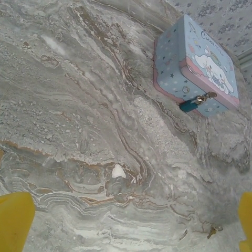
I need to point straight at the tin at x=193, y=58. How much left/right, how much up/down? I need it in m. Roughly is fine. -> 0.09 to the right and 0.03 up
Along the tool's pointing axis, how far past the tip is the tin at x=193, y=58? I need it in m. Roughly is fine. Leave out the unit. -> 0.28
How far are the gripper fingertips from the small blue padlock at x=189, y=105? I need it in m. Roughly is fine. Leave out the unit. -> 0.33
